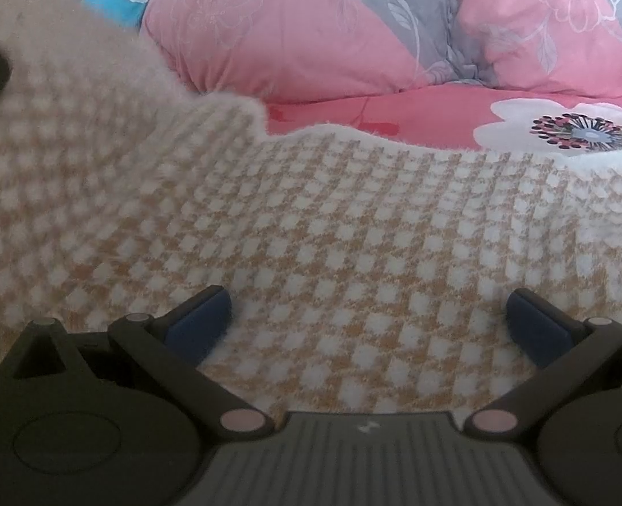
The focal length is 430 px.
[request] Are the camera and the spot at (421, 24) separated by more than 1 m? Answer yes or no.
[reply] no
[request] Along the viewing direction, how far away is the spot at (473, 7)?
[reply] around 44.3 cm
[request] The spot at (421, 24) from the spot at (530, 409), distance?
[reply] around 54.5 cm
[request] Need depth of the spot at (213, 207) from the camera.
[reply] around 17.9 cm
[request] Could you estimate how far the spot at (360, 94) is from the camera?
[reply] around 52.6 cm
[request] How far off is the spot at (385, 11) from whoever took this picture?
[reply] around 47.1 cm
